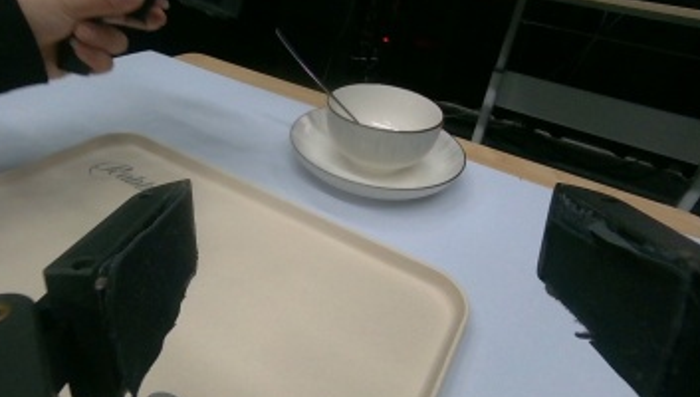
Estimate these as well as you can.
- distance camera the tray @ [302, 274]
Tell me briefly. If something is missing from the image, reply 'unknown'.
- About 31.9 cm.
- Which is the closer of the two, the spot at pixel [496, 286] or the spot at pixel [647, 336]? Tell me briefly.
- Should be the spot at pixel [647, 336].
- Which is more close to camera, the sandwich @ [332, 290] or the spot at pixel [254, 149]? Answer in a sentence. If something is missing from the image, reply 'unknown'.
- unknown
